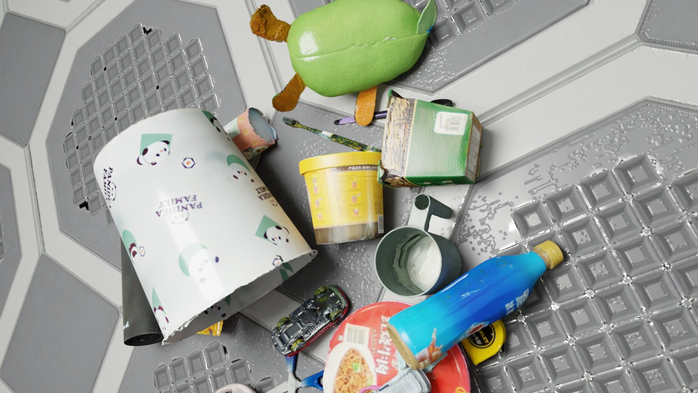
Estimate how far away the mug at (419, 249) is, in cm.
62.4
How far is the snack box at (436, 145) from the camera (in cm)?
63.3
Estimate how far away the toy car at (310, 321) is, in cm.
71.5
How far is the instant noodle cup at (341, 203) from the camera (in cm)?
68.4
